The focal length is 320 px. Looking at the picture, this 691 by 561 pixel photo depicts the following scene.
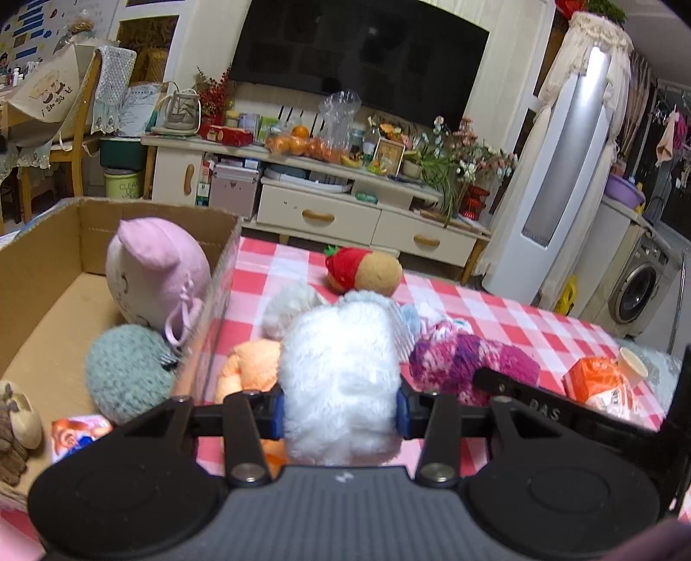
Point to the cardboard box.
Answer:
(47, 276)

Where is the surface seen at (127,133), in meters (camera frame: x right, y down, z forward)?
(-1.040, -0.804, 1.119)

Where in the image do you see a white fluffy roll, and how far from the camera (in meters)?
[341, 370], 0.118 meters

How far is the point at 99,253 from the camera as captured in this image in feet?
0.92

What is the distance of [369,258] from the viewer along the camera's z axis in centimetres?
38.4

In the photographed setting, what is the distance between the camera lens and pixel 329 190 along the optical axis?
4.264 feet

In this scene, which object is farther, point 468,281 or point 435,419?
point 468,281

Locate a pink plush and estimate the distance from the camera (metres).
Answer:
(150, 272), 0.192 metres

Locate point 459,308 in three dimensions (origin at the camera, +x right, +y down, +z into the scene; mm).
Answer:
(179, 12, 477)

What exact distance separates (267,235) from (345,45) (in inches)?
38.47

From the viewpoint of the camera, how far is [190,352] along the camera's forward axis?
142 mm

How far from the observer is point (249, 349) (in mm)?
202

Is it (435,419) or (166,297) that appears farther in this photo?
(166,297)

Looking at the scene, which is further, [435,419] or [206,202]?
[206,202]

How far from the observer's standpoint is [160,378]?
0.18 meters

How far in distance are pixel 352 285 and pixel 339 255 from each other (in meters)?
0.04

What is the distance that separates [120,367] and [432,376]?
236mm

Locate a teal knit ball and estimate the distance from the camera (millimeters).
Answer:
(125,370), 159 millimeters

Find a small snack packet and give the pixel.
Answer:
[75,433]

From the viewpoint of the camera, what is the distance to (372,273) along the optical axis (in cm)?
37.6

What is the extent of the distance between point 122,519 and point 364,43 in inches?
64.21

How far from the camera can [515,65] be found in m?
1.20
